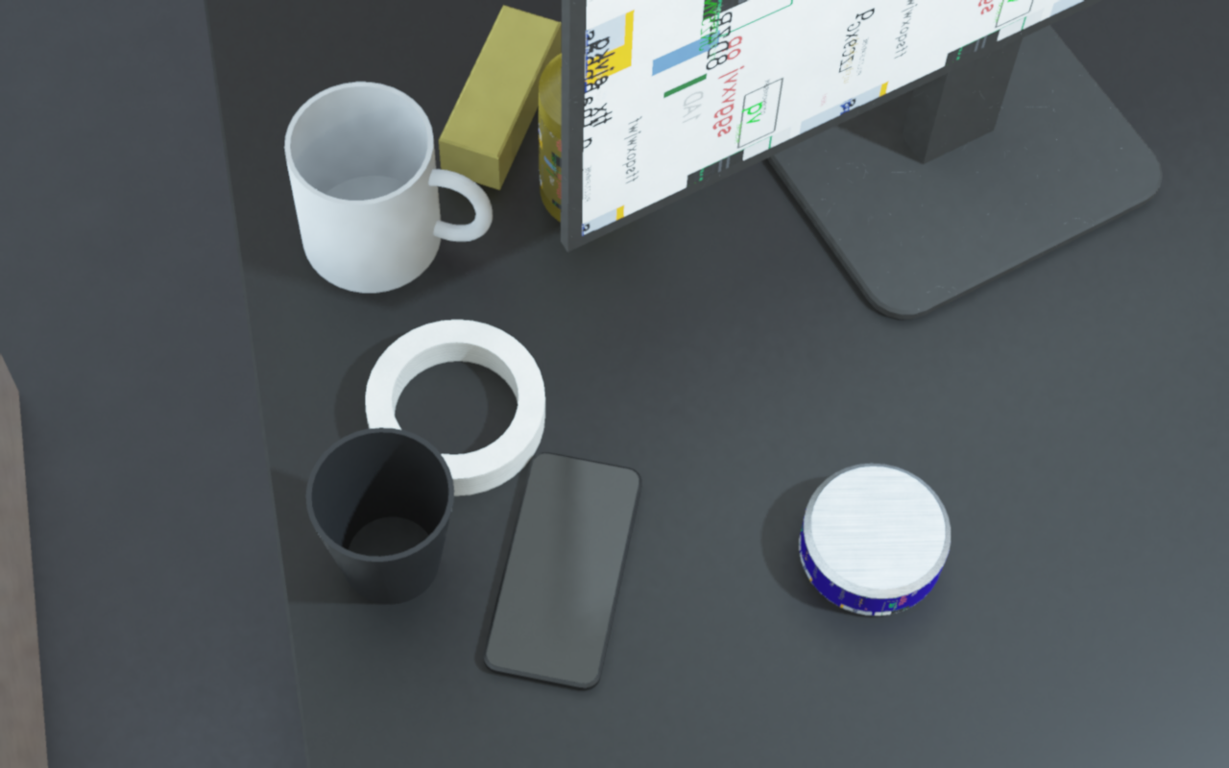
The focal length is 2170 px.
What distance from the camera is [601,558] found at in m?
1.26

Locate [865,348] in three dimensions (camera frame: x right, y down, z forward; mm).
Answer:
(155, -22, 1343)

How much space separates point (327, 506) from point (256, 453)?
0.87 m

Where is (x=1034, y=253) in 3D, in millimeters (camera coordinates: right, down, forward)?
(265, -82, 1368)

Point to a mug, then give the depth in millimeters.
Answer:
[370,163], 1377 millimeters

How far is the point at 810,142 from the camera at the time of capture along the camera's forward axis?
1.40 m

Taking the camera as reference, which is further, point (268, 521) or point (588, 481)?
point (268, 521)

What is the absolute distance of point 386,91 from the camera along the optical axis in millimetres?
1304

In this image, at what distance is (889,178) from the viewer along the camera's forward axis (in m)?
1.39

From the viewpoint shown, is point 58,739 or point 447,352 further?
point 58,739

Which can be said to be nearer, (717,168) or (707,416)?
(717,168)

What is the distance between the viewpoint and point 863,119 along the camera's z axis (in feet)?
4.63

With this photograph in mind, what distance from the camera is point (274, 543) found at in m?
2.03

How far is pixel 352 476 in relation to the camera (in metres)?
1.23

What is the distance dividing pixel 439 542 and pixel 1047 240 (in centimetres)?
44.5

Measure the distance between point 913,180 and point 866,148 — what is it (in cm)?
3.7

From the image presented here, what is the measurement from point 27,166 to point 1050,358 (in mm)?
1253

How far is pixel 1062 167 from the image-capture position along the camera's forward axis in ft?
4.59
